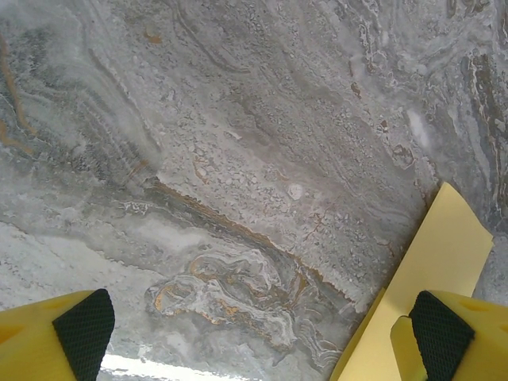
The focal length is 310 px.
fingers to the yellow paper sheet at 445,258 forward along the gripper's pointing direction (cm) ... 13.6
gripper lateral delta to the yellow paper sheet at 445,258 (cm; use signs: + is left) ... -15.0
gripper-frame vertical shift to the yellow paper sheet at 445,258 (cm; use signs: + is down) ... 8.6
